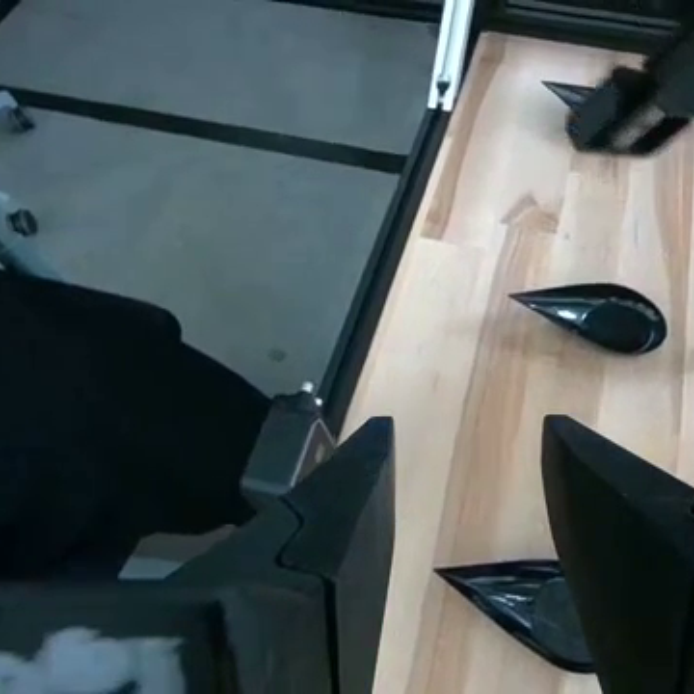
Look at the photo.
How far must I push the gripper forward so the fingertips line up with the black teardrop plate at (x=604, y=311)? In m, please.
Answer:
0.263 m
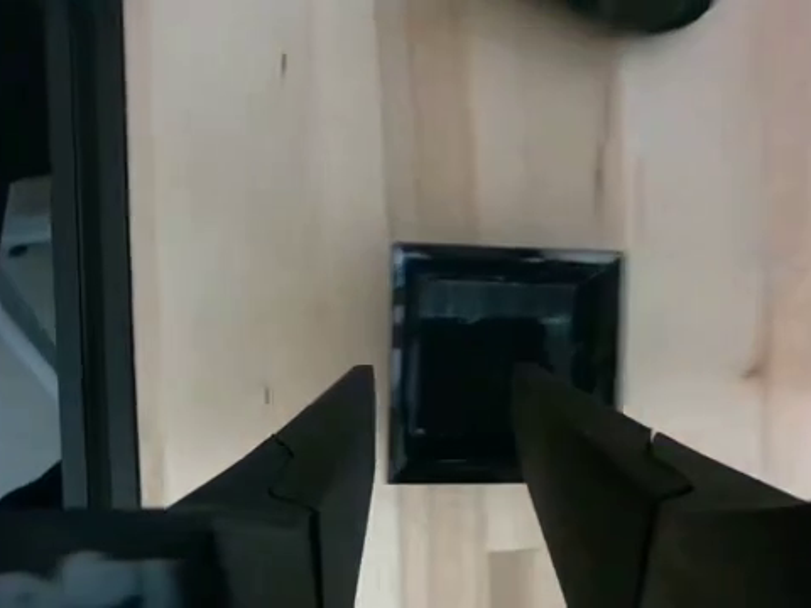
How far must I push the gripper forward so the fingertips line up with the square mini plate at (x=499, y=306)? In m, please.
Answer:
0.039 m
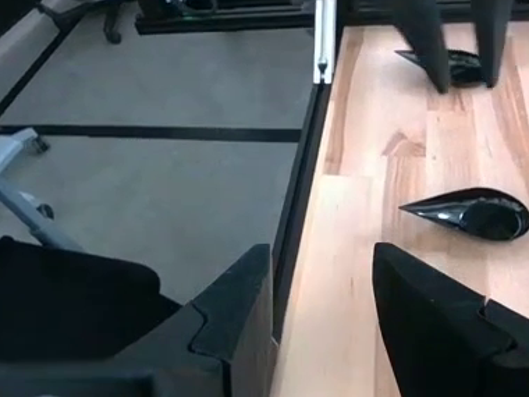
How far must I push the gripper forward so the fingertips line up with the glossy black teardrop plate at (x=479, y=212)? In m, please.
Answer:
0.214 m
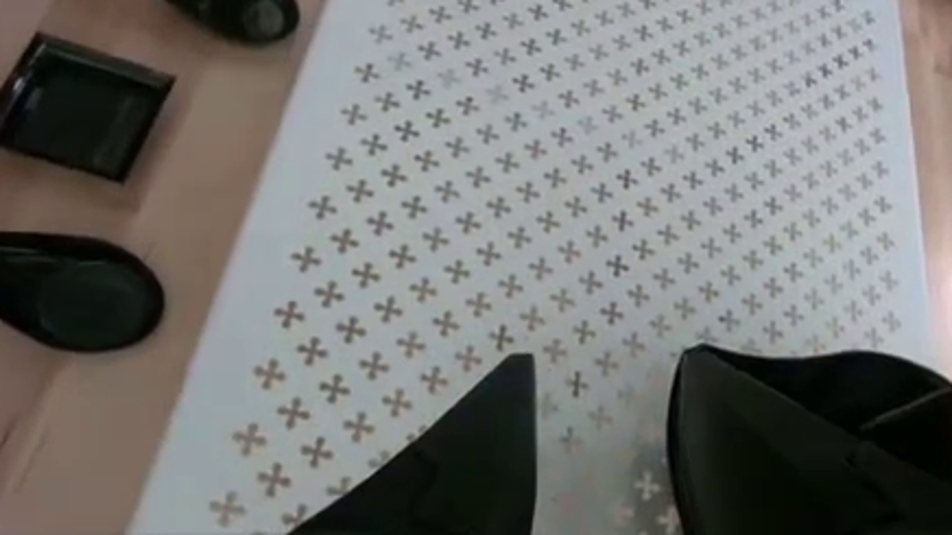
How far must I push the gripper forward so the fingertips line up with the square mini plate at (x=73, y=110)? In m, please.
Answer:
0.234 m
